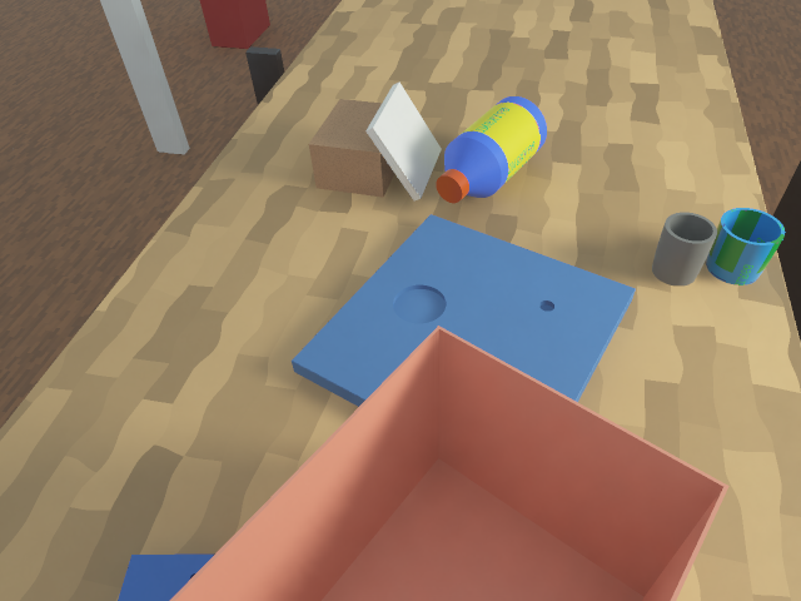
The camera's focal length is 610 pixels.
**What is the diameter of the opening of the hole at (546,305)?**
0.012 meters.

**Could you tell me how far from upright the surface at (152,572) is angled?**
90°.

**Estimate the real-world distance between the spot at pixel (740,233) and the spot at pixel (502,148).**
0.225 meters.

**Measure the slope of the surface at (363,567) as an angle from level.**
0°.

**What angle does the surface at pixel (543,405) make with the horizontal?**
90°.

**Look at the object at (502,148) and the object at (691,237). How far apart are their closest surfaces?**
0.155 meters.

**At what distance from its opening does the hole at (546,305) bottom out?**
0.005 meters.

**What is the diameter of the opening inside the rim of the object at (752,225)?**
0.043 meters.

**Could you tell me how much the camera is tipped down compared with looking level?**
46°.

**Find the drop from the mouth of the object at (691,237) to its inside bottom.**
0.047 meters.

